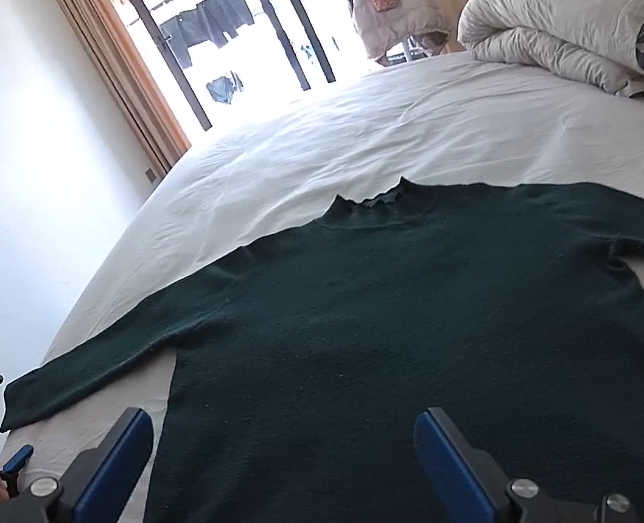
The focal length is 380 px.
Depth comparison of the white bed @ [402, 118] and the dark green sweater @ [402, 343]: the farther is the white bed.
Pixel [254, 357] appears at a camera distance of 34.5 centimeters.
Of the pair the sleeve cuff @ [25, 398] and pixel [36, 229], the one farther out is pixel [36, 229].
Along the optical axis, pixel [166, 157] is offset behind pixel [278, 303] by 195.2 centimeters.
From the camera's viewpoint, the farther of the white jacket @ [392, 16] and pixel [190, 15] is pixel [190, 15].
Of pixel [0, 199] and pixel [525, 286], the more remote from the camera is pixel [0, 199].
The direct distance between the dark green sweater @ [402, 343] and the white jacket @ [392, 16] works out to 206.6 centimeters.
